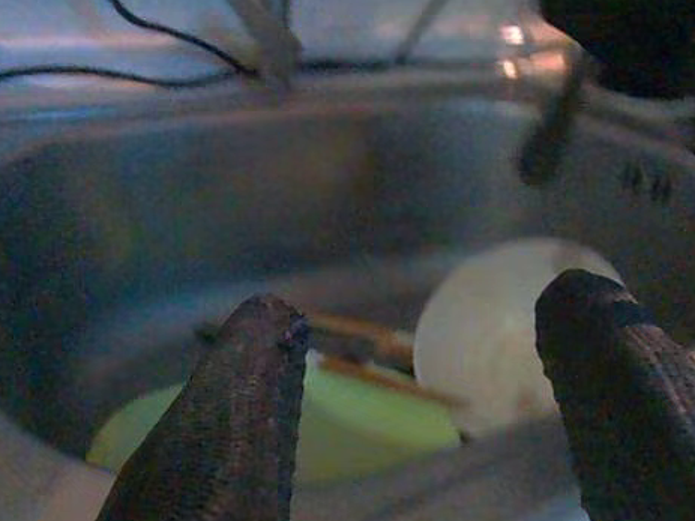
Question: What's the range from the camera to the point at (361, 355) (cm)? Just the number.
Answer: 48.8

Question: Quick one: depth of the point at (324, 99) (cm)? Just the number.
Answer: 51.0

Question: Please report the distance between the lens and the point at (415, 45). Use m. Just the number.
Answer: 0.610

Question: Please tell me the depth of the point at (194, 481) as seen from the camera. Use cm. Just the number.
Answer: 6.2

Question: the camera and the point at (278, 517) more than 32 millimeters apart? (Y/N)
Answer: Y.

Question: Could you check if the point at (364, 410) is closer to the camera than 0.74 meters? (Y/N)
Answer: Y.

